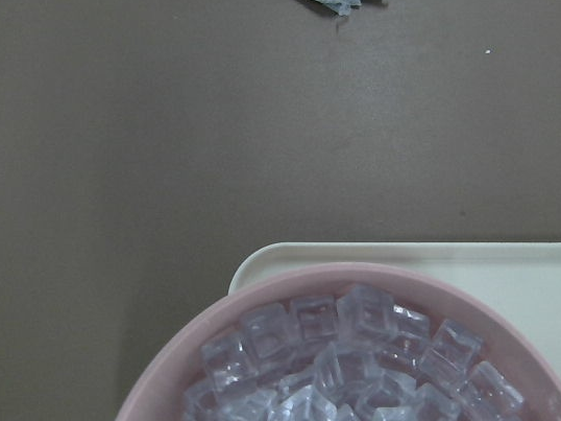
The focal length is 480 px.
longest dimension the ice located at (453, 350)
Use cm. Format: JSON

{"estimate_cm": 3.0}

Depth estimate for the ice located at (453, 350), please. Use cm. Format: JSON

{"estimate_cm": 22.6}

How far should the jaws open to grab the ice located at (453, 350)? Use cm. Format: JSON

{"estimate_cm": 2.0}

